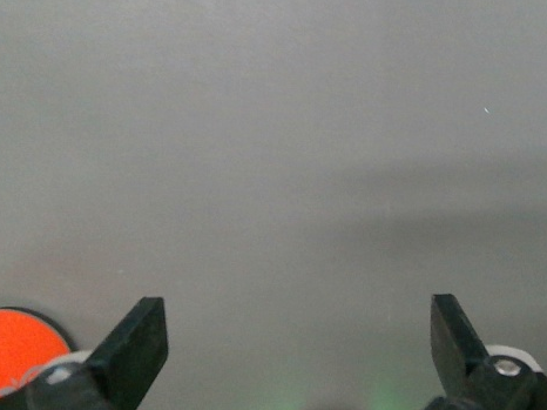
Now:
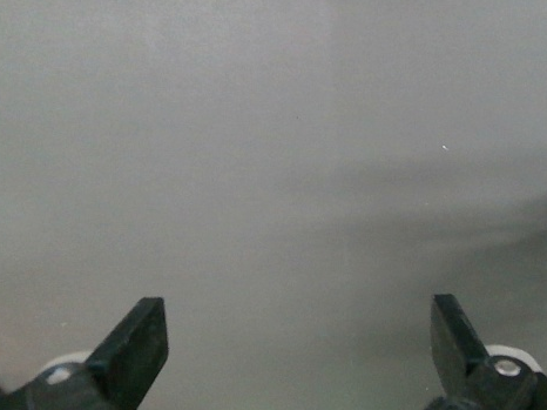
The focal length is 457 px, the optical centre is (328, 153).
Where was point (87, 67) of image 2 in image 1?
[148, 26]
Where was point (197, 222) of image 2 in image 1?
[247, 177]
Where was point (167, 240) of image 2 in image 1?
[218, 193]
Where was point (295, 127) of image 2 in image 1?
[343, 87]
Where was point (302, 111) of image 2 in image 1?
[350, 71]
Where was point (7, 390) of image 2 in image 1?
[69, 330]
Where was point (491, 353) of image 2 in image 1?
on the gripper
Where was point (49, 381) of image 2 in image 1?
on the gripper
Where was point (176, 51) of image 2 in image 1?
[232, 11]
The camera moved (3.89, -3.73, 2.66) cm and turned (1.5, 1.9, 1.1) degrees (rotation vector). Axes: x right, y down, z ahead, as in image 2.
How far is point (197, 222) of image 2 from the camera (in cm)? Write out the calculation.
Same point in image 1: (247, 177)
Lens distortion: small
Without the rotation = (247, 177) rotated by (-1.5, -1.9, -1.1) degrees = (232, 191)
Shift in x = 232 - 197 = 35 px
Pixels from centre = 232 - 328 = -96 px
Depth = (focal length * move right - pixels from centre * move ahead) / shift = (457 * 3.89 - (-96) * 2.66) / 35 = (1777.73 - (-255.36)) / 35 = 2033.09 / 35 = 58.1 cm
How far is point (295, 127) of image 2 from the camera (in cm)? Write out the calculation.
Same point in image 1: (343, 87)
Lens distortion: small
Without the rotation = (343, 87) rotated by (-1.5, -1.9, -1.1) degrees = (327, 99)
Shift in x = 327 - 295 = 32 px
Pixels from centre = 327 - 328 = -1 px
Depth = (focal length * move right - pixels from centre * move ahead) / shift = (457 * 3.89 - (-1) * 2.66) / 32 = (1777.73 - (-2.66)) / 32 = 1780.39 / 32 = 55.6 cm
